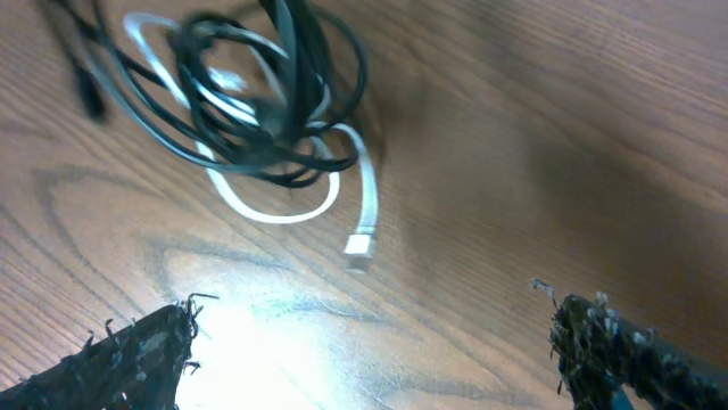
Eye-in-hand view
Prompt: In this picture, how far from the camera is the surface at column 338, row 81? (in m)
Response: 0.297 metres.

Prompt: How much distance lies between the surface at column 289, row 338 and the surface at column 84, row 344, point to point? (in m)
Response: 0.149 metres.

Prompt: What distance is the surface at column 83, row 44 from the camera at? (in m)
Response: 0.308 metres.

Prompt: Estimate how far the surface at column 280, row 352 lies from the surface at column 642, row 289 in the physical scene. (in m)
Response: 0.262 metres.

